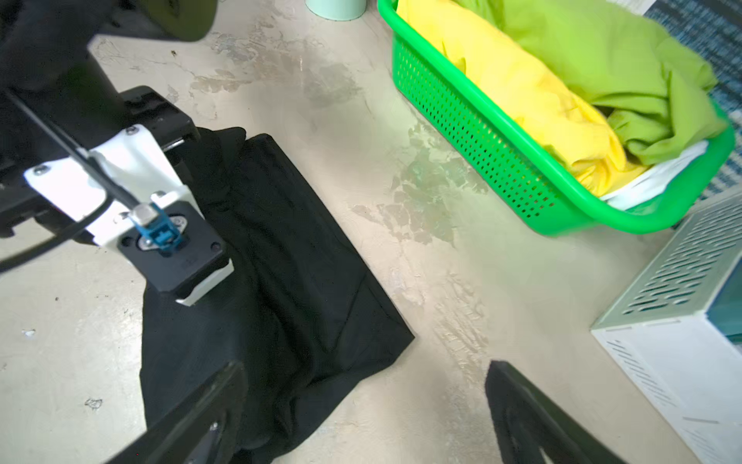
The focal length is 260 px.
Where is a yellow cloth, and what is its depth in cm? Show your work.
Position in the image: (562, 123)
Edge pixels: (501, 108), (542, 63)
Span in pixels = √((542 − 501)² + (108 − 63)²) = 61 px
Physical span ≈ 5.7 cm
Distance = focal length × physical span / span in pixels = 260 × 5.7 / 61 = 24.3 cm
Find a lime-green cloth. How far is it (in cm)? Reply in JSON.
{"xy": [614, 55], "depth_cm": 24.8}
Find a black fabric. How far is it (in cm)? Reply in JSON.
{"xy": [302, 316], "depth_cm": 23.4}
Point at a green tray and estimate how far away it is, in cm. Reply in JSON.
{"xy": [555, 205], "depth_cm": 25.4}
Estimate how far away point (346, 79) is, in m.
0.380
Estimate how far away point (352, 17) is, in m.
0.444
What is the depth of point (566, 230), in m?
0.274
